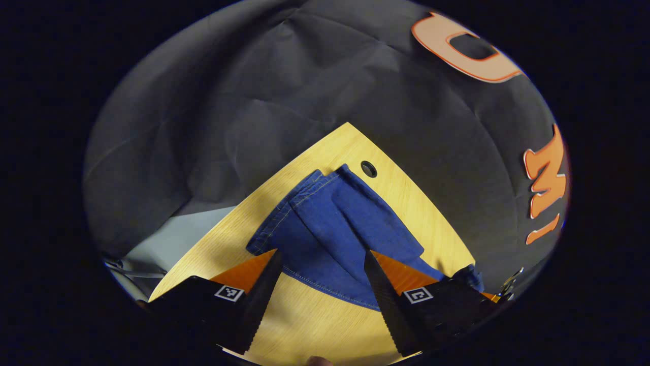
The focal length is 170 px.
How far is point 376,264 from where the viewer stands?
4.30 inches

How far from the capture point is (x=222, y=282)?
0.219 ft

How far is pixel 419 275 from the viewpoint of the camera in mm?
80

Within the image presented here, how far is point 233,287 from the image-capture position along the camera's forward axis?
0.207 ft

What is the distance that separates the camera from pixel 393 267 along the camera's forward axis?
0.10 metres

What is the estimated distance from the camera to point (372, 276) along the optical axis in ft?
0.36

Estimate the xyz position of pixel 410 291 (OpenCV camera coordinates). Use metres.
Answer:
(0.048, 0.066, 0.063)

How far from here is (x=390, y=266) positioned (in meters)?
0.10

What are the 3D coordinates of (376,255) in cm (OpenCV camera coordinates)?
(4.4, 6.8, 12.3)

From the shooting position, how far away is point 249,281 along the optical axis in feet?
0.25

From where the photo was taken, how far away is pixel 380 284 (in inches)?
3.50
